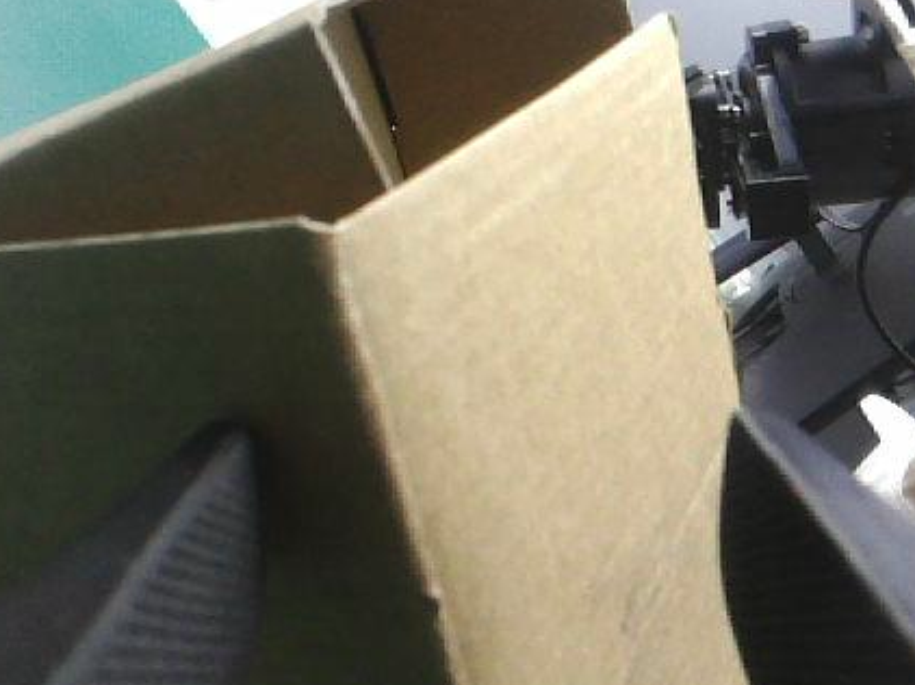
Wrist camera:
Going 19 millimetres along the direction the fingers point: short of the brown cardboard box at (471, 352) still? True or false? False
